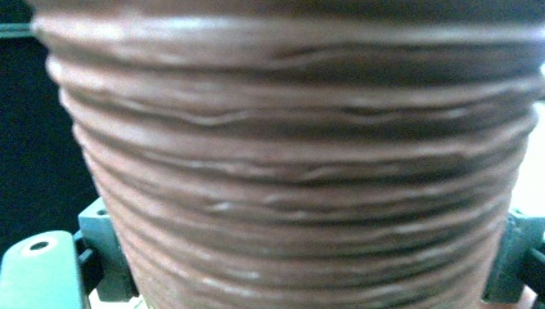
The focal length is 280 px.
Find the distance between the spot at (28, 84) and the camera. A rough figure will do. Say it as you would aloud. Nine hundred seventy-nine millimetres.
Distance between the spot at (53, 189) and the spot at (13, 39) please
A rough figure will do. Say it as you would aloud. Five hundred forty-one millimetres.
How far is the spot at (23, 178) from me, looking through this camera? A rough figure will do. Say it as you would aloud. Nine hundred ninety-two millimetres.
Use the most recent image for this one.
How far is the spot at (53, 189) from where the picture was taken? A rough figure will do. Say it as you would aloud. One thousand seventy-seven millimetres.
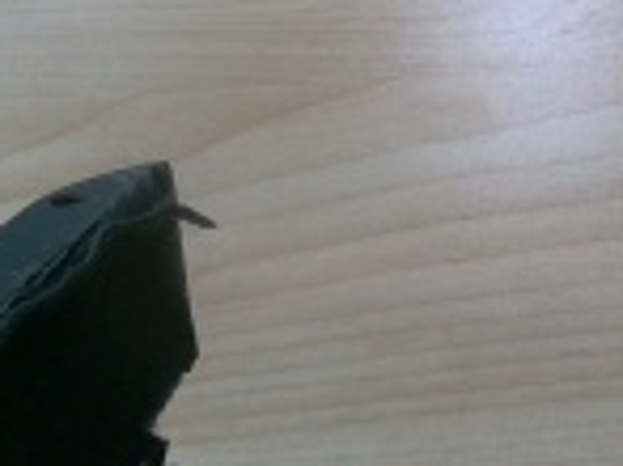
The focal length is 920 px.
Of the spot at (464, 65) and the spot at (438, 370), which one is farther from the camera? The spot at (464, 65).
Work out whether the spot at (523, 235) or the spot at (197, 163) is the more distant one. The spot at (197, 163).
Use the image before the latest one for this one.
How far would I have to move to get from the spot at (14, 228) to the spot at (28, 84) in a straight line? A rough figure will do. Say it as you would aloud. Five hundred thirteen millimetres.
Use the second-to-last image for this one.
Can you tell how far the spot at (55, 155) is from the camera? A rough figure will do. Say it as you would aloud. One thousand seventy-six millimetres.
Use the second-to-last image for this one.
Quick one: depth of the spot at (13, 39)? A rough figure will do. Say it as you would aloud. Nine hundred fourteen millimetres.
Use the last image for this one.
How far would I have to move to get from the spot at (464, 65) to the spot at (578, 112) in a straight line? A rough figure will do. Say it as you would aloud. Thirty millimetres.
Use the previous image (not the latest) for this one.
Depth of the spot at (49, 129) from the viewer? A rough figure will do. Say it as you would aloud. One thousand fifty-two millimetres.
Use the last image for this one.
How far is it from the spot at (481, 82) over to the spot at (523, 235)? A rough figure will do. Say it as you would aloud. Forty-five millimetres.
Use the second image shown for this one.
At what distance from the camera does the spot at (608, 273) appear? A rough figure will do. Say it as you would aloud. One hundred fifty-four millimetres.
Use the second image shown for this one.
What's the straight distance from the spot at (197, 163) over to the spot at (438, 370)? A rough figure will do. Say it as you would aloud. Seventy-one millimetres.
